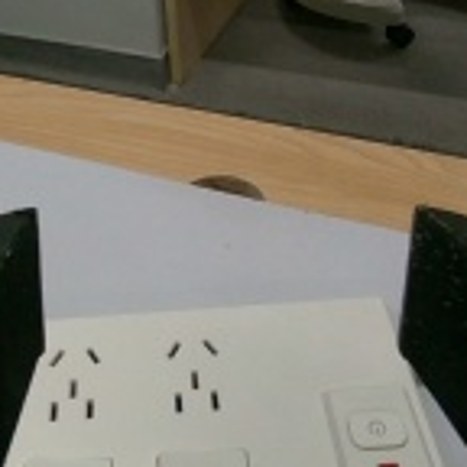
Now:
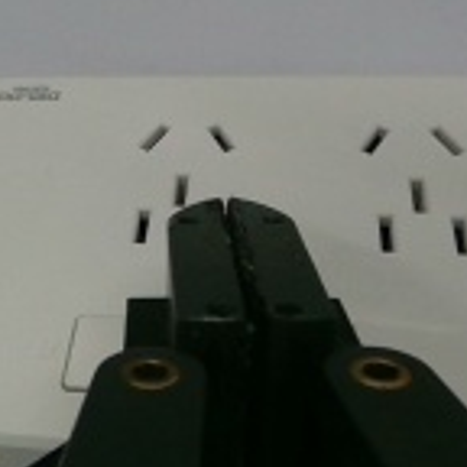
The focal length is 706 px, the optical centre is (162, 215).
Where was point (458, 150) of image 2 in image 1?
[97, 360]
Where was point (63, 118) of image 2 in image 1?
out of view
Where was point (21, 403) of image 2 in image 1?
out of view
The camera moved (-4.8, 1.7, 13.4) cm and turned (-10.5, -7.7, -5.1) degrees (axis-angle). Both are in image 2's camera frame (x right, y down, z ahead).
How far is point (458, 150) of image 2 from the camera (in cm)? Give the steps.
Same point in image 1: (97, 360)
Lens distortion: small
With the camera's turn undone = (97, 360) rotated by (10.5, 7.7, 5.1) degrees = (186, 226)
Shift in x = 186 - 458 = -272 px
Pixels from centre = 186 - 162 = 24 px
Depth = (focal length * move right - pixels from centre * move ahead) / shift = (706 * (-4.8) - 24 * 13.4) / (-272) = (-3388.8 - 321.6) / (-272) = -3710.4 / (-272) = 13.6 cm
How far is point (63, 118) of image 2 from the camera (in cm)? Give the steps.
Same point in image 1: out of view, so can't triangulate
Depth ≈ 15.2 cm
